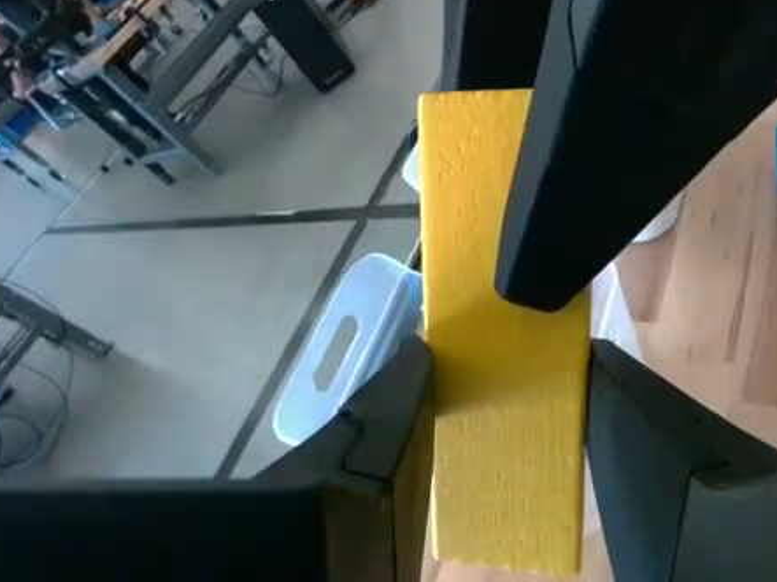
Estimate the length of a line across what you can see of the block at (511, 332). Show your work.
True size ≈ 2.9 cm
Opposite edges: (426, 336), (589, 330)
Apparent size = √((589 - 426)² + (336 - 330)²) = 163 px
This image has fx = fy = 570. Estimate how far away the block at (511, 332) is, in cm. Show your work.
Distance from the camera = focal length × true size / apparent size = 570 × 2.9 / 163 = 10.1 cm
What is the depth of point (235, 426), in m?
1.922
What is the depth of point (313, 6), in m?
3.021
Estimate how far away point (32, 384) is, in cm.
293.1
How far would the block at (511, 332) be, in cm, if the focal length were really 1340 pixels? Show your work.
Distance from the camera = focal length × true size / apparent size = 1340 × 2.9 / 163 = 23.8 cm
